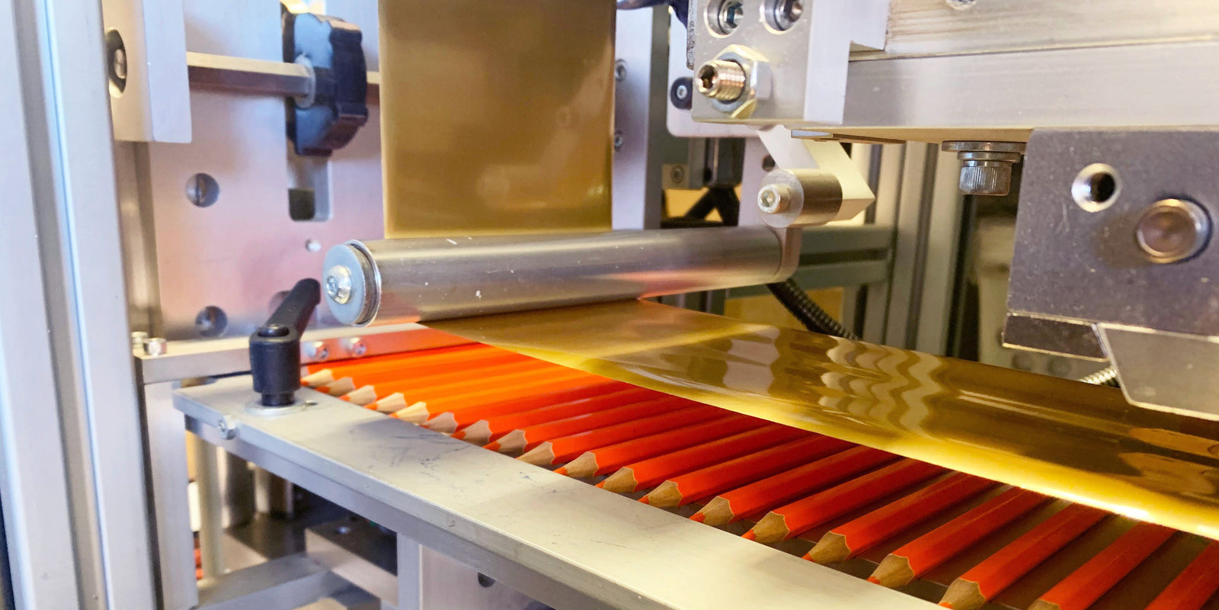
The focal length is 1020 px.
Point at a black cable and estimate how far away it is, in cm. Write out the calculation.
Position in the image: (807, 310)
Edges: (766, 284), (859, 338)
Span in the image = √((859 - 766)² + (338 - 284)²) = 108 px
Actual span ≈ 6.0 cm
Distance = focal length × actual span / span in the image = 1020 × 6.0 / 108 = 56.7 cm
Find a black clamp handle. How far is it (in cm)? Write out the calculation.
Position in the image: (283, 345)
Edges: (263, 406), (304, 280)
Span in the image = √((304 - 263)² + (406 - 280)²) = 133 px
Actual span ≈ 5.2 cm
Distance = focal length × actual span / span in the image = 1020 × 5.2 / 133 = 39.9 cm
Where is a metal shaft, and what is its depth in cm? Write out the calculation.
Position in the image: (538, 271)
Edges: (326, 286), (779, 253)
Span in the image = √((779 - 326)² + (286 - 253)²) = 454 px
Actual span ≈ 18.4 cm
Distance = focal length × actual span / span in the image = 1020 × 18.4 / 454 = 41.3 cm
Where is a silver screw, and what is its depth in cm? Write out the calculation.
Position in the image: (987, 165)
Edges: (944, 149), (1015, 166)
Span in the image = √((1015 - 944)² + (166 - 149)²) = 73 px
Actual span ≈ 2.1 cm
Distance = focal length × actual span / span in the image = 1020 × 2.1 / 73 = 29.3 cm
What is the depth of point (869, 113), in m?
0.27
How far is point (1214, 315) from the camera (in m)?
0.21
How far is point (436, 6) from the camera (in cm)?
42.0
